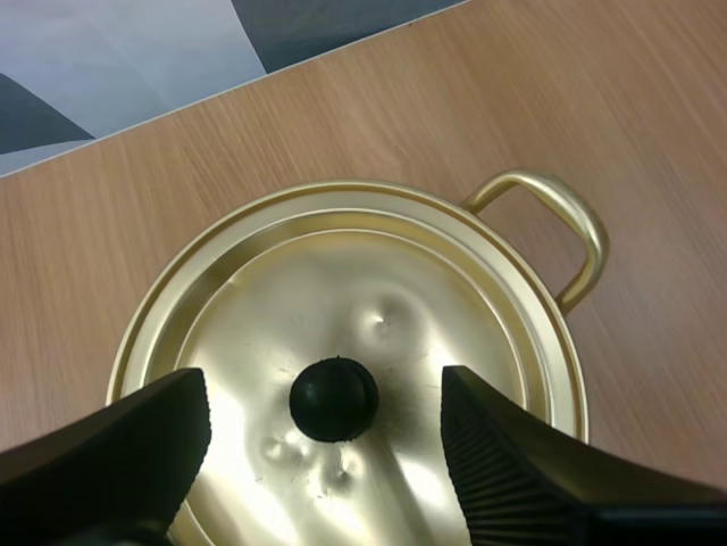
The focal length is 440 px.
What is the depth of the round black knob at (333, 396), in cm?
13.3
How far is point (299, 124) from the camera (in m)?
0.265
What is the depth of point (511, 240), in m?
0.239
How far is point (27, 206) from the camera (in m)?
0.264
